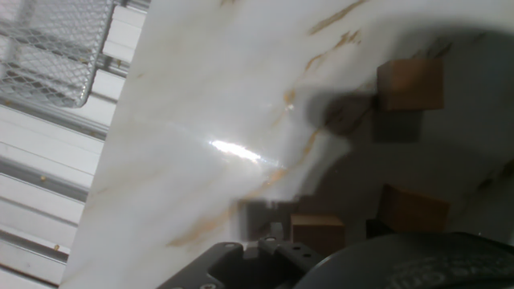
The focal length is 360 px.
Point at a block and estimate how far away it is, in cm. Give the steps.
Position in the image: (409, 77)
Edge pixels: (410, 59), (411, 110)
Size in the image = √((411 - 410)² + (110 - 59)²) = 51 px
Actual size ≈ 2.9 cm
Distance from the camera = focal length × actual size / size in the image = 360 × 2.9 / 51 = 20.5 cm
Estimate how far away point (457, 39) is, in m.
0.24
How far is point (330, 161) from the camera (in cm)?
24.4
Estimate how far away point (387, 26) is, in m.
0.24
